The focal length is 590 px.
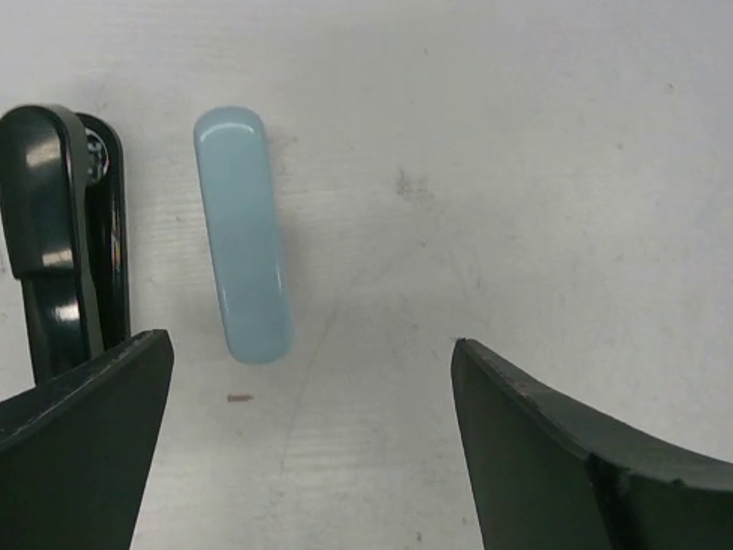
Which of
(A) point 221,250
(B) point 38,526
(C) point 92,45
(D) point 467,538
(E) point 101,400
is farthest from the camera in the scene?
(D) point 467,538

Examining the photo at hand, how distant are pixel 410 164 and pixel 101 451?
0.211 metres

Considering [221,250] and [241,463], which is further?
[241,463]

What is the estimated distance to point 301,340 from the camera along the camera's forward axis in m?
0.280

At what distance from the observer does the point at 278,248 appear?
23.6cm

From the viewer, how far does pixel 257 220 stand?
23.1 cm

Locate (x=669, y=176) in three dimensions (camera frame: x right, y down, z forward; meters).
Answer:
(0.151, -0.049, 0.304)

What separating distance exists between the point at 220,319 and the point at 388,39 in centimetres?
15.4

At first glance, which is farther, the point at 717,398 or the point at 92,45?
the point at 717,398

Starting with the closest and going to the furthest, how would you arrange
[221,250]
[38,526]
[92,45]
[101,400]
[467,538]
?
[38,526], [101,400], [221,250], [92,45], [467,538]

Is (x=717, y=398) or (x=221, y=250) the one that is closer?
(x=221, y=250)

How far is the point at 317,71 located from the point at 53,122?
0.121 metres

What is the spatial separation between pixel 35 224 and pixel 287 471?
0.519 ft

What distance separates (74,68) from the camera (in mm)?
261

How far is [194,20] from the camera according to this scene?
0.268 meters

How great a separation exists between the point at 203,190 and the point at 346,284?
8.5cm

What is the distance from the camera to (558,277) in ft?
0.977

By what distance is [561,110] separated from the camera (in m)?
0.295

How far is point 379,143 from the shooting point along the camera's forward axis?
0.282 m

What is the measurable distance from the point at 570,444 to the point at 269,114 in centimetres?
22.8

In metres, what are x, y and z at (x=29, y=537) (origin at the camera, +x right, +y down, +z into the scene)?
(-0.047, 0.037, 0.079)

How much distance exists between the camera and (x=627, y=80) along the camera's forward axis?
0.983ft

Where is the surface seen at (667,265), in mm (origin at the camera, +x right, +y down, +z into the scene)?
(151, -5, 306)
